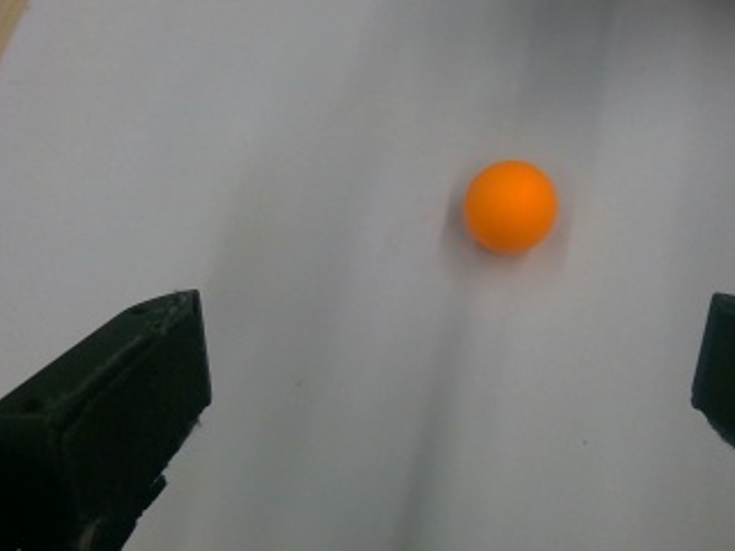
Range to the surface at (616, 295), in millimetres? 216
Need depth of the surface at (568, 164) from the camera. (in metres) 0.238
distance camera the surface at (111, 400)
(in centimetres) 6.4
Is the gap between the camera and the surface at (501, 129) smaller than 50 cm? Yes.
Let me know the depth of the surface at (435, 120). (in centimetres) 26.0
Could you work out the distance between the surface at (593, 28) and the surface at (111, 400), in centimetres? 28.6
